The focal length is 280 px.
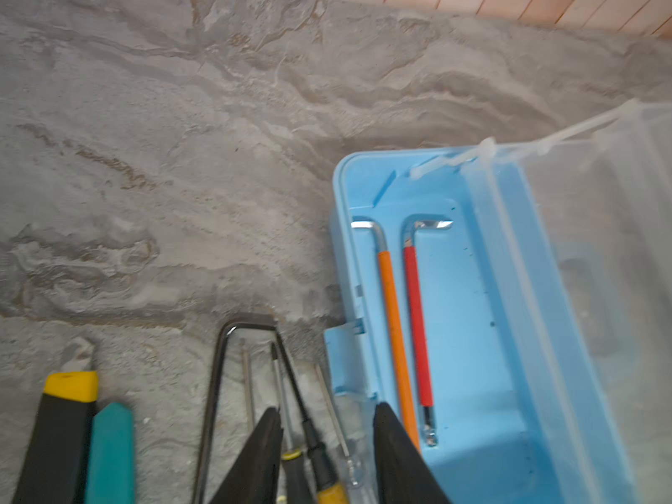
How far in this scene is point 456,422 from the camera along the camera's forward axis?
237mm

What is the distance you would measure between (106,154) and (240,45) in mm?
171

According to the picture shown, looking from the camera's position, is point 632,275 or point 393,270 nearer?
point 393,270

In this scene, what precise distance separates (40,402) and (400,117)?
38.4 centimetres

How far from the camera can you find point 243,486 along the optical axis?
61mm

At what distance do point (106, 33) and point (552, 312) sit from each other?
0.46 metres

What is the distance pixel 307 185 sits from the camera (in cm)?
27.4

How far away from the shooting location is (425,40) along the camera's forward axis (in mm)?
361

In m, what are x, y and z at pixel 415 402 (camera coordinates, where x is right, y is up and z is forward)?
(0.066, -0.117, 0.234)

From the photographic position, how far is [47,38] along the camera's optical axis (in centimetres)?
26.5

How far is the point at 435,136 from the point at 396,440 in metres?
0.31

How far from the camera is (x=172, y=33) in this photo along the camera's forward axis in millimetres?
294

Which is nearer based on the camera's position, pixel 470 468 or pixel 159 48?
pixel 470 468

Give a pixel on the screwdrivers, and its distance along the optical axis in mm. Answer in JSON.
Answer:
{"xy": [321, 468], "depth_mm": 197}

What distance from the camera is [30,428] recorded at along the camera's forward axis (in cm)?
18.5

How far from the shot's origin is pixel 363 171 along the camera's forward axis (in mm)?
221

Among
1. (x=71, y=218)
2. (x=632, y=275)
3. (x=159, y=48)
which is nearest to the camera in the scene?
(x=71, y=218)

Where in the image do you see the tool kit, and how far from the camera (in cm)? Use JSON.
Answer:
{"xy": [478, 349], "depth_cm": 25.9}

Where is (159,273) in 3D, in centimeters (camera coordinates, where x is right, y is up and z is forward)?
(-14.5, -1.6, 22.7)

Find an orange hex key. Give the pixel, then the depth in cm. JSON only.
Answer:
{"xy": [395, 327], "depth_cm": 24.0}
